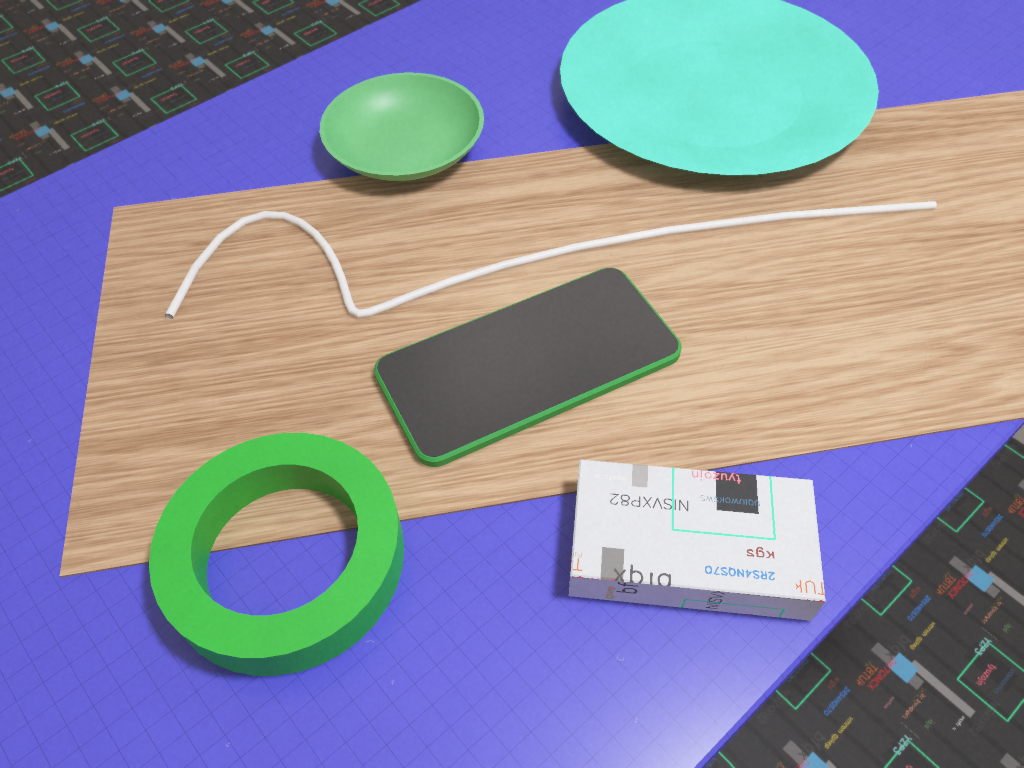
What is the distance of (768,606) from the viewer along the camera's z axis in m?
0.381

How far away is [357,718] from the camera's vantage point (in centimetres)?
36.9

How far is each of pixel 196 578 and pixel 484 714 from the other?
141mm

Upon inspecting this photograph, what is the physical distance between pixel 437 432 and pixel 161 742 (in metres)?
0.186

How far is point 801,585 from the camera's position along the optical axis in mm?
374

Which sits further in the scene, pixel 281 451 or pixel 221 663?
pixel 281 451

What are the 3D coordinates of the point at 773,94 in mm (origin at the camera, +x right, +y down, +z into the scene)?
(188, -208, 615)

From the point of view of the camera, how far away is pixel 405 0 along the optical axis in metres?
2.230

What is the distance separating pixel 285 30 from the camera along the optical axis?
215.7 cm

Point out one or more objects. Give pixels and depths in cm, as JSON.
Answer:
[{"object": "bowl", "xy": [402, 126], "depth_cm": 60.1}, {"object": "box", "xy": [696, 540], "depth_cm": 38.8}]

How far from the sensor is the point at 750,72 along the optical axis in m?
0.631

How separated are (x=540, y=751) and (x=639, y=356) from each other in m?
0.211

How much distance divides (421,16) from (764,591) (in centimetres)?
53.6

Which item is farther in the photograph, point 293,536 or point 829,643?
point 829,643

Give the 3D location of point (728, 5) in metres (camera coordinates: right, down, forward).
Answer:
(0.168, -0.293, 0.664)

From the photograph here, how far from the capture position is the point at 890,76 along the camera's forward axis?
635mm

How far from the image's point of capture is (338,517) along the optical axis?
425 millimetres

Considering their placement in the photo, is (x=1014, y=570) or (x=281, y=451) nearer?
(x=281, y=451)
